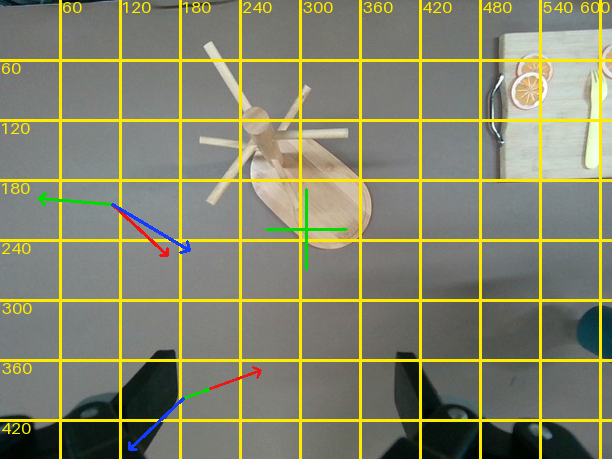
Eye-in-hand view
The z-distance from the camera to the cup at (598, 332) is 577 millimeters.
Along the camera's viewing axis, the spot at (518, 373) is 652 millimeters out.
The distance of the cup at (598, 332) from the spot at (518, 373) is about 146 millimeters.
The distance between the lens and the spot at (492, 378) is 652 millimeters.
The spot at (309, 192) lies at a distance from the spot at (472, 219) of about 283 millimeters.
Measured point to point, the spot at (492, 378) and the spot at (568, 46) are 572 millimeters apart.
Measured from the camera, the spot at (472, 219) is 631 millimeters away.
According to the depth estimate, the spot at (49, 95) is 597 millimeters from the camera.
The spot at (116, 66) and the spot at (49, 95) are 119 millimeters apart.
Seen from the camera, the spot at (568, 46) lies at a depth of 598 millimeters.
